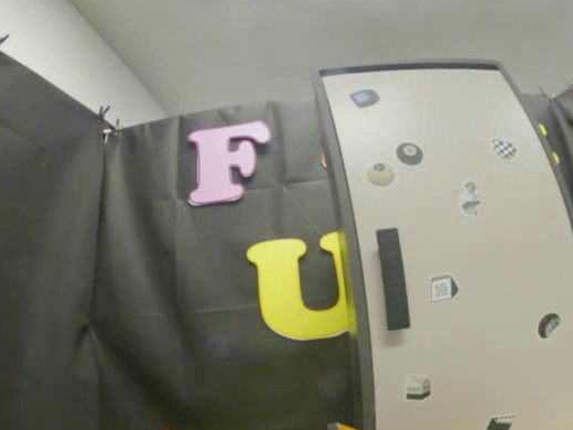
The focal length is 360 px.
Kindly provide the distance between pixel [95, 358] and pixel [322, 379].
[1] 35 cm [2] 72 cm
2
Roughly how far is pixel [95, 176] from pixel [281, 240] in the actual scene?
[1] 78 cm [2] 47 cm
1
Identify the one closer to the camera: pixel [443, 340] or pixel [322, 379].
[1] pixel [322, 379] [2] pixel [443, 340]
2
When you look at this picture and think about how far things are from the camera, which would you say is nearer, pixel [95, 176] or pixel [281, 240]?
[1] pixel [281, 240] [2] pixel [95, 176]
1
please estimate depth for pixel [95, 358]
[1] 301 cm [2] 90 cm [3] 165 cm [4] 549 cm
2
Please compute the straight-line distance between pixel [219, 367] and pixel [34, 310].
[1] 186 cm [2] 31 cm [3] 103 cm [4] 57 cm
4
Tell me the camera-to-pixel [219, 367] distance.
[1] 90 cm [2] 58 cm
1
